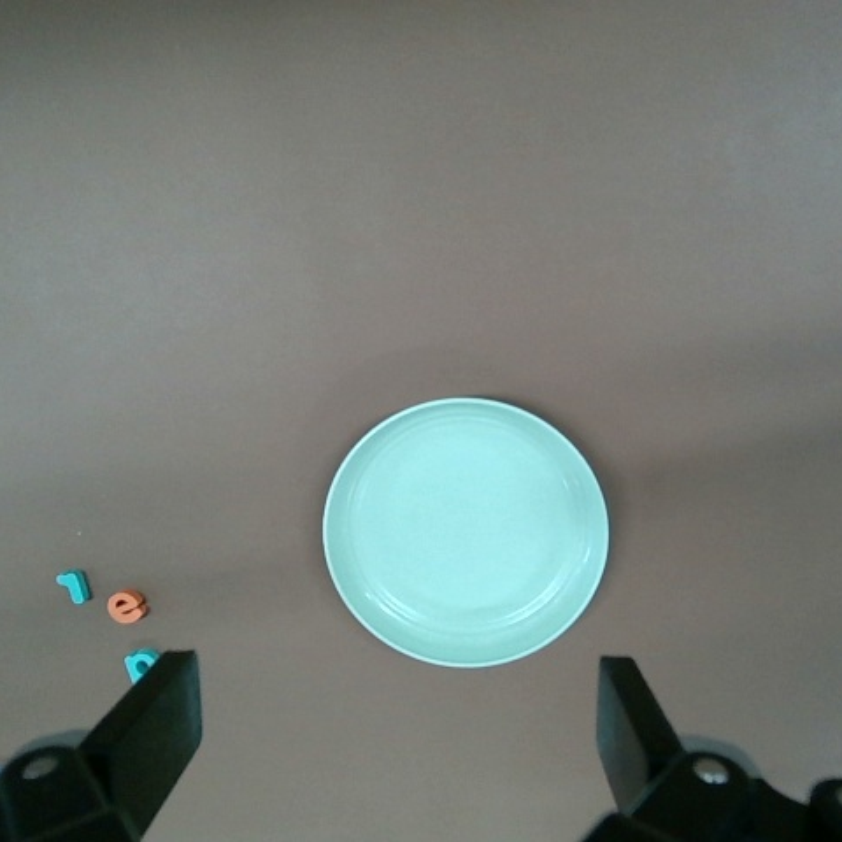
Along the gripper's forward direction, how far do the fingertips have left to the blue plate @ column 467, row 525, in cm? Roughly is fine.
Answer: approx. 32 centimeters
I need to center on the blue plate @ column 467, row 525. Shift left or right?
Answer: right
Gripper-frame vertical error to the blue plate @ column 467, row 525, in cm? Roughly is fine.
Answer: down: 5 centimeters
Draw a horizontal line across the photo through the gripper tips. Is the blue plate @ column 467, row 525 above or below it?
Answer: above
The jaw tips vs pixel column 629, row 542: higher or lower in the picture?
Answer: lower
